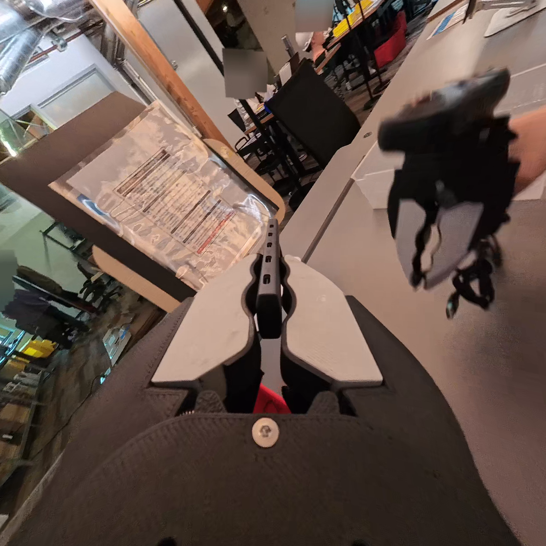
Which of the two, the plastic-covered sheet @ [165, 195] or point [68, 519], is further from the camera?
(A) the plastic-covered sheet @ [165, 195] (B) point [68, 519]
A

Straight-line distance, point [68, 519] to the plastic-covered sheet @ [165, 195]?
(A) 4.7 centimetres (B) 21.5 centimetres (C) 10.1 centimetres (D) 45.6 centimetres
D

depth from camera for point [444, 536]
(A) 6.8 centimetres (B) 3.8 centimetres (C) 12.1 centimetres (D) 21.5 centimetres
B

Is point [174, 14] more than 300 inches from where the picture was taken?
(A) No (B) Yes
A

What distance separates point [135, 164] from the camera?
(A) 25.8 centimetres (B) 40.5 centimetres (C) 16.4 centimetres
B

